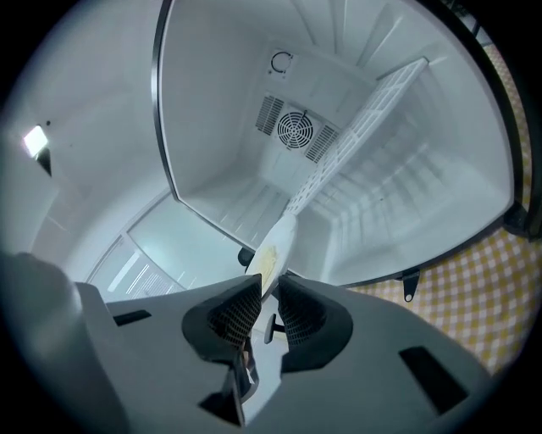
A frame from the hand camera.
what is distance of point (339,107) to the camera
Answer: 189mm
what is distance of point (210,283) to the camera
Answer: 1122mm
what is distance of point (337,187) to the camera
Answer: 311mm
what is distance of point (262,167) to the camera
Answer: 363mm
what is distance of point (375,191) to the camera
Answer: 263mm
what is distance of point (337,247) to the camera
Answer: 310mm
